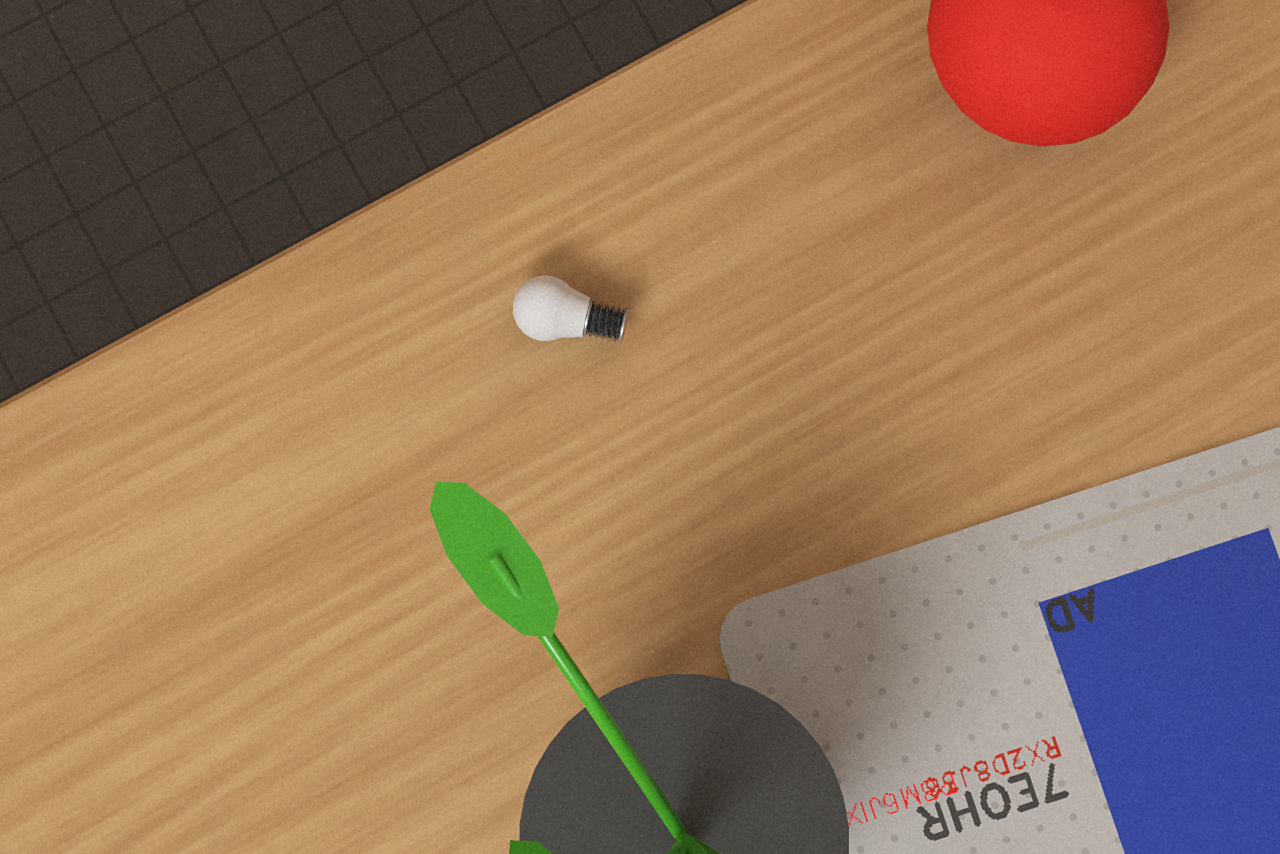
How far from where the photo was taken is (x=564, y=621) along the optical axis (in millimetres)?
785

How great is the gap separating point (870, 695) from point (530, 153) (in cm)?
19.6

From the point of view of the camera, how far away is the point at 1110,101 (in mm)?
757

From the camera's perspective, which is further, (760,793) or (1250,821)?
(1250,821)

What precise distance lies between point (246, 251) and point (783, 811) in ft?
3.254

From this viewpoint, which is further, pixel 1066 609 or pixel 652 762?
pixel 1066 609

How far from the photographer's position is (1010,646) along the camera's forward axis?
0.782 m

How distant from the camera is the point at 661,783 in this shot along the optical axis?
0.698m

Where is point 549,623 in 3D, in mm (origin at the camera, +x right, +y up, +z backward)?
(-22, -47, -625)

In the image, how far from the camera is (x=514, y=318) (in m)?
0.787

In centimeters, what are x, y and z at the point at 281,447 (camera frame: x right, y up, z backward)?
(-10.9, -0.6, -79.2)

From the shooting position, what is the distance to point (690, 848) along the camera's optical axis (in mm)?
634

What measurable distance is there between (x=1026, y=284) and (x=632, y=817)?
0.711 ft

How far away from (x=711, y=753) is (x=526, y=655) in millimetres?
102

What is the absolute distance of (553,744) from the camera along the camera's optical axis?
0.699m

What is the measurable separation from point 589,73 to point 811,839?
100.4 cm

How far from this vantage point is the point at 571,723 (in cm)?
70.0

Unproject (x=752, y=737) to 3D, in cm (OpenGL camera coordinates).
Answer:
(3.0, -8.3, -70.0)

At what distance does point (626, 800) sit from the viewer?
69.7 centimetres

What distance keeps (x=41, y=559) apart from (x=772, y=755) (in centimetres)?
23.8
